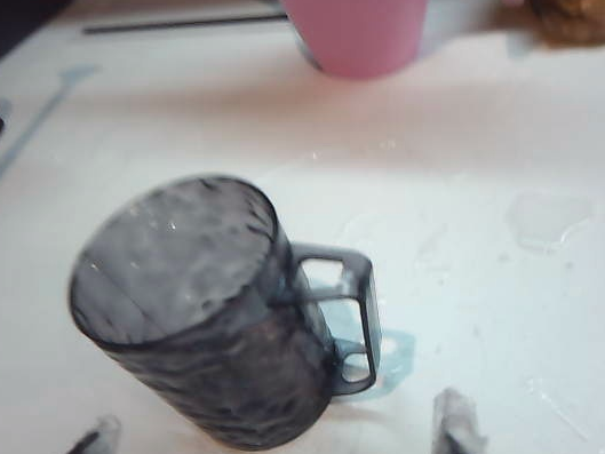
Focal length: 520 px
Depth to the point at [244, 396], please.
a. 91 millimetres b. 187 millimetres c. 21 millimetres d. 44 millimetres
b
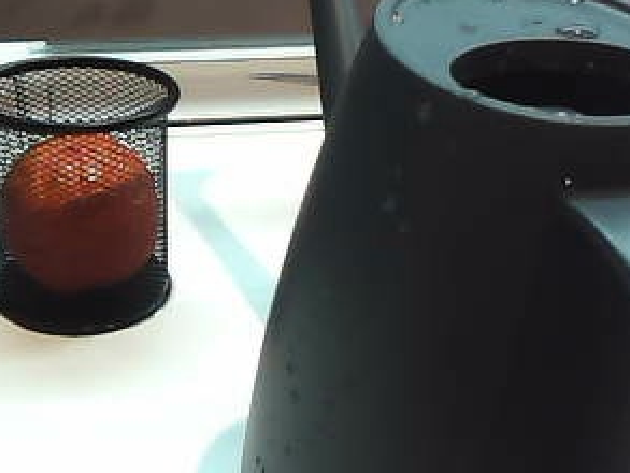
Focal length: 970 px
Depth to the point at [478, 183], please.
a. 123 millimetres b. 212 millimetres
b
